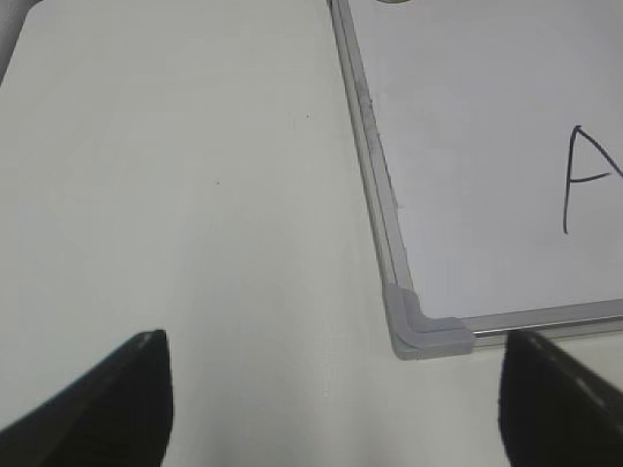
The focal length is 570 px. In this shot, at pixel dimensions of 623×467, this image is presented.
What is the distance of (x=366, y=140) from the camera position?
0.469 metres

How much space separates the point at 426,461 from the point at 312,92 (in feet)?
1.086

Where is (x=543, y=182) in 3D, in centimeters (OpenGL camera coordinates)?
(17.3, 3.8, -42.3)

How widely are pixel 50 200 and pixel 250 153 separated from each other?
0.551 ft

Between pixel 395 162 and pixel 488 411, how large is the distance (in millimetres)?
202

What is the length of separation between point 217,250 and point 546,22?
380 mm

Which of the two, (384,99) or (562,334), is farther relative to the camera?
(384,99)

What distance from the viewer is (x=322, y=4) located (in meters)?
0.604

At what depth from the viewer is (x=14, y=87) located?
0.568 meters

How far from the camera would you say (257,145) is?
0.485 meters

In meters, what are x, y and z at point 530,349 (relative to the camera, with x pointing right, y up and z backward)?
(0.040, -0.021, -0.105)

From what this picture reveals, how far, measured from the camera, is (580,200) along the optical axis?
41.0 cm

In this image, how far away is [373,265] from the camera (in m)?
0.400

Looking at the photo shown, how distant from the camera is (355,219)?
1.401ft

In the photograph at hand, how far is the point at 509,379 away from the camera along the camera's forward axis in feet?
0.371

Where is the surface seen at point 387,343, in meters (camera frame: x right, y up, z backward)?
(0.048, -0.070, -0.365)

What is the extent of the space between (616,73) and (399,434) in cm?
36.4

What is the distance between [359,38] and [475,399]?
0.364 metres

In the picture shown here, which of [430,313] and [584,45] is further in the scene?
[584,45]

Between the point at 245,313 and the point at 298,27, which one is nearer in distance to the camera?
the point at 245,313

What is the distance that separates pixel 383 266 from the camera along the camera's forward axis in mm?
393
